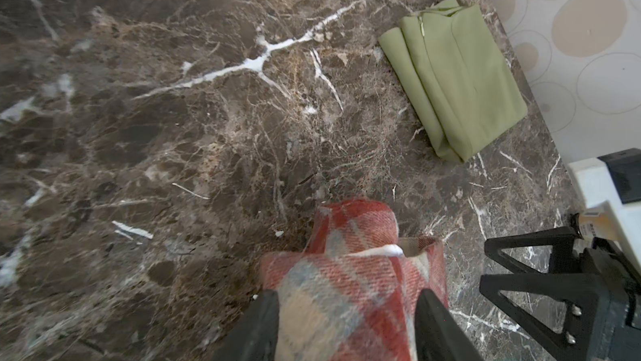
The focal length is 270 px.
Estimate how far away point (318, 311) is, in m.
0.136
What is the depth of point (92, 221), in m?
0.182
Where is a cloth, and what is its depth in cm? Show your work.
Pixel: (447, 61)
Edges: (422, 12), (489, 142)
Apparent span = sqrt((489 - 422)^2 + (142 - 12)^2) = 146 px
Actual span: about 18.7 cm
Distance from the camera = focal length * actual span / apparent span = 270 * 18.7 / 146 = 34.6 cm
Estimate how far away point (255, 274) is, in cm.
22.2
